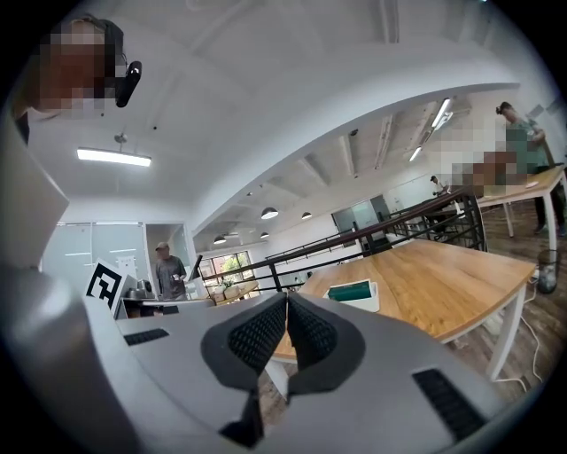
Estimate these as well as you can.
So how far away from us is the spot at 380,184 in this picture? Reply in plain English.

Close to 5.30 m.

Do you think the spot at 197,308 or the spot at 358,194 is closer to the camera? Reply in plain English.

The spot at 197,308 is nearer.

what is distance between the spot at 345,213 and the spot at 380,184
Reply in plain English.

Roughly 2.24 m.

